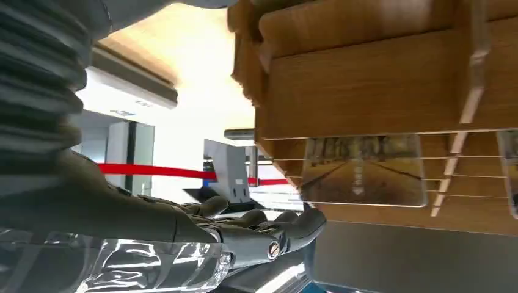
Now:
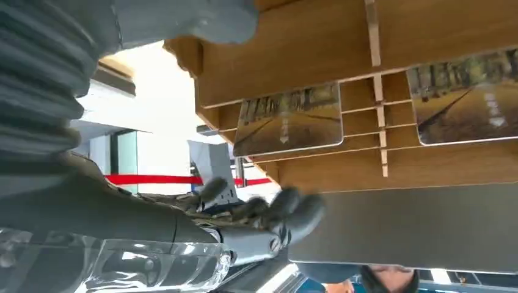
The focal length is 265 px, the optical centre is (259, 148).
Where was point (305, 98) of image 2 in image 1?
[379, 146]
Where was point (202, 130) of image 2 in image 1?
[230, 135]
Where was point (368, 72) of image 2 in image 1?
[453, 128]
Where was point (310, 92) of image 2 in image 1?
[385, 140]
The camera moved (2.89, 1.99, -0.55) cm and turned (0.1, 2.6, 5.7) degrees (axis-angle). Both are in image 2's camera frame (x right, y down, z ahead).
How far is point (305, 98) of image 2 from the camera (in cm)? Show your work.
Match in image 1: (379, 146)
Lens distortion: small
Without the rotation = (379, 146) rotated by (-0.1, -2.6, -5.7) degrees = (364, 135)
Shift in x = 364 - 305 = 59 px
Pixels from centre = 364 - 259 = 105 px
Depth = (focal length × move right - pixels from centre × move ahead) / shift = (265 × 2.89 - 105 × (-0.55)) / 59 = (765.85 - (-57.75)) / 59 = 823.6 / 59 = 14.0 cm
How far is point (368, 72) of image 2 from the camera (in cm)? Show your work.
Match in image 1: (453, 128)
Lens distortion: small
Without the rotation = (453, 128) rotated by (-0.1, -2.6, -5.7) degrees = (432, 111)
Shift in x = 432 - 368 = 64 px
Pixels from centre = 432 - 259 = 173 px
Depth = (focal length × move right - pixels from centre × move ahead) / shift = (265 × 2.89 - 173 × (-0.55)) / 64 = (765.85 - (-95.15)) / 64 = 861 / 64 = 13.5 cm
